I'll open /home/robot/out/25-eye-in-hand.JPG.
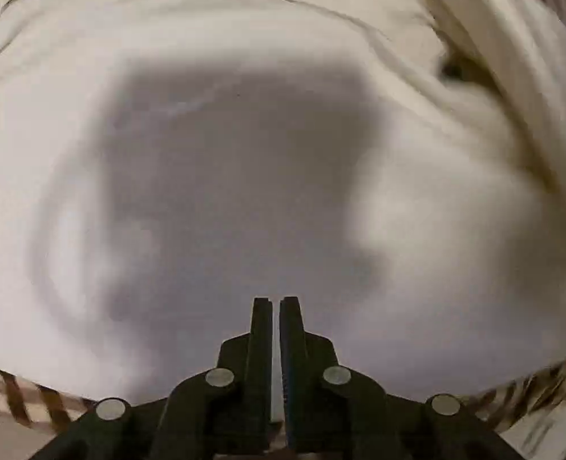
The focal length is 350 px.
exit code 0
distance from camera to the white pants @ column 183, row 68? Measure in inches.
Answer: The distance between the lens and the white pants @ column 183, row 68 is 5.9 inches.
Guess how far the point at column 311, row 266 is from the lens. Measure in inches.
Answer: The point at column 311, row 266 lies at roughly 6.8 inches from the camera.
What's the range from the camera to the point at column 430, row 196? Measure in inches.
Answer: The point at column 430, row 196 has a depth from the camera of 7.3 inches.
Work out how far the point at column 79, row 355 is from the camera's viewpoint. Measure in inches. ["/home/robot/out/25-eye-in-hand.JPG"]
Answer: The image puts the point at column 79, row 355 at a depth of 5.8 inches.
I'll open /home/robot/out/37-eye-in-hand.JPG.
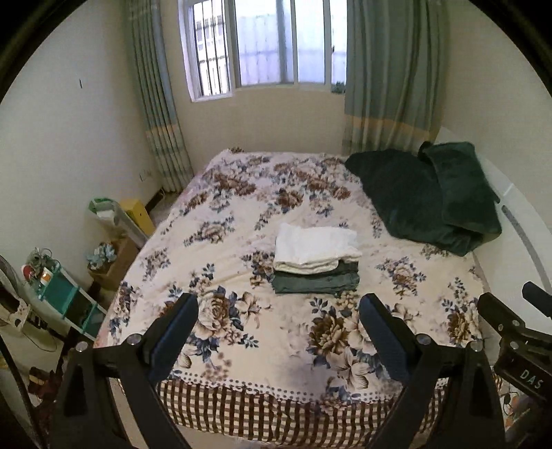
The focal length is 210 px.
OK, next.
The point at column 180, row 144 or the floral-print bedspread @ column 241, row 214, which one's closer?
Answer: Of the floral-print bedspread @ column 241, row 214 and the point at column 180, row 144, the shallower in depth is the floral-print bedspread @ column 241, row 214.
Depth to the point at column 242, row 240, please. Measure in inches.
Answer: The point at column 242, row 240 appears at a camera distance of 37.3 inches.
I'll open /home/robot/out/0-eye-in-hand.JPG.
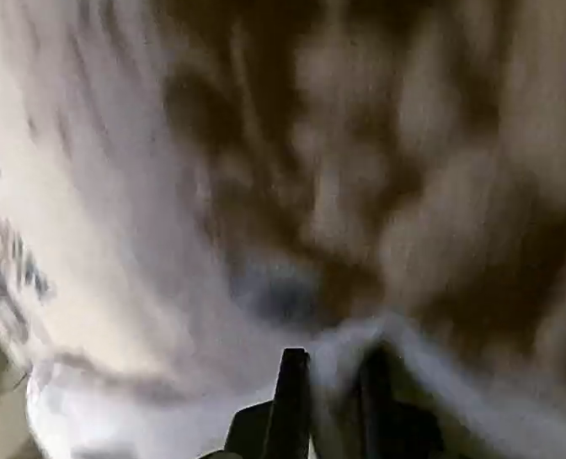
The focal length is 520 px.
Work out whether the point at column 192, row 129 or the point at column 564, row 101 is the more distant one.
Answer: Between the point at column 564, row 101 and the point at column 192, row 129, the one that lies farther from the camera is the point at column 192, row 129.
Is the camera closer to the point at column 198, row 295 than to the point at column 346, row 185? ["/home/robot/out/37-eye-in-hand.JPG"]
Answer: yes
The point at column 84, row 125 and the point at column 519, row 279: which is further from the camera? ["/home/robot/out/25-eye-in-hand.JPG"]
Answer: Of the point at column 84, row 125 and the point at column 519, row 279, the camera is farther from the point at column 519, row 279.
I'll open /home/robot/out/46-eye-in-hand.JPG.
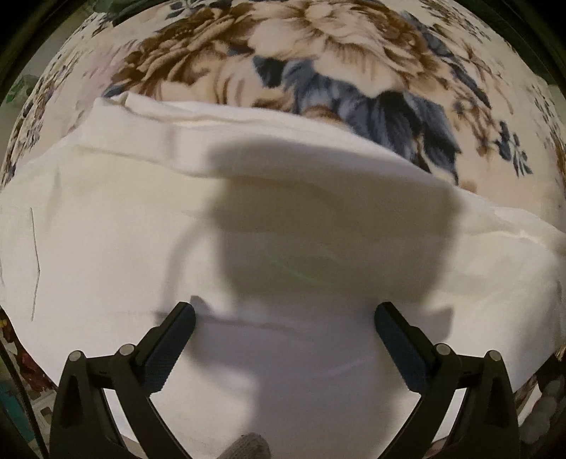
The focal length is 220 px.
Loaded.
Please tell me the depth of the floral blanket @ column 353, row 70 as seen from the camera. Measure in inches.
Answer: Looking through the camera, the floral blanket @ column 353, row 70 is about 4.3 inches away.
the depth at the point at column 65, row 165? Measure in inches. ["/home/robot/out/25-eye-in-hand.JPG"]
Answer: Relative to the camera, the point at column 65, row 165 sits at a depth of 5.4 inches.
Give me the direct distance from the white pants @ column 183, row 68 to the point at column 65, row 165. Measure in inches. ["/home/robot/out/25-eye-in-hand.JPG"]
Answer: Going straight from the white pants @ column 183, row 68 to the point at column 65, row 165 covers 2.9 inches.
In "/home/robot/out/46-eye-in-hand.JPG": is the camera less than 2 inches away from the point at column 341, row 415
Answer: no
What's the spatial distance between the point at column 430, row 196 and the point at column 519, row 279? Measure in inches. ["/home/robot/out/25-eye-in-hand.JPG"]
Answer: The distance separating the point at column 430, row 196 and the point at column 519, row 279 is roughly 3.7 inches.
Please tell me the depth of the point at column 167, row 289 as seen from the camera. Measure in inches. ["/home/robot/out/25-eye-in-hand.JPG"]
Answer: The depth of the point at column 167, row 289 is 6.2 inches.
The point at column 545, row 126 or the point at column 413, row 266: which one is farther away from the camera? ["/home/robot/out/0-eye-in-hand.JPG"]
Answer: Of the pair the point at column 545, row 126 and the point at column 413, row 266, the one farther out is the point at column 413, row 266.
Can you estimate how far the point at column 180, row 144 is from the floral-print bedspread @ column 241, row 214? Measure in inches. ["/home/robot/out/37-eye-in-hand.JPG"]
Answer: In the real scene, the floral-print bedspread @ column 241, row 214 and the point at column 180, row 144 are separated by 52.1 inches, point to point.
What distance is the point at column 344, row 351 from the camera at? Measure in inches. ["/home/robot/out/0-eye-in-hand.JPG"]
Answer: The distance from the camera to the point at column 344, row 351 is 4.4 inches.
